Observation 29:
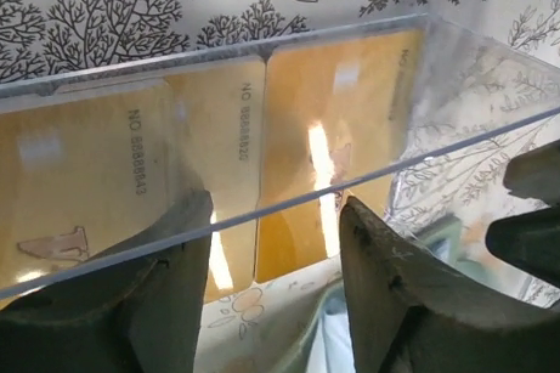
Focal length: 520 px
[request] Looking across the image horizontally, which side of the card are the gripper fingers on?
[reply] right
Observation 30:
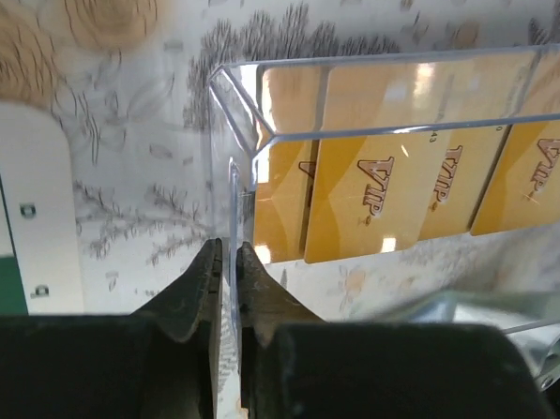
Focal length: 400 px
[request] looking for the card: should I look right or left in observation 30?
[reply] right
